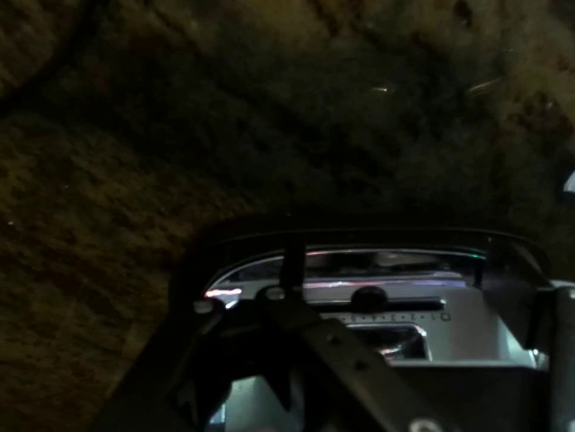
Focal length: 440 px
Is the toaster at [466, 333] located more distant from the camera compared to the spot at pixel [514, 218]? Reply YES or NO. NO
Where along the depth axis is the spot at pixel [85, 40], counting from the camera? About 15.9 cm.
What is the depth value of the spot at pixel [58, 111]? I'd estimate 17.7 cm.
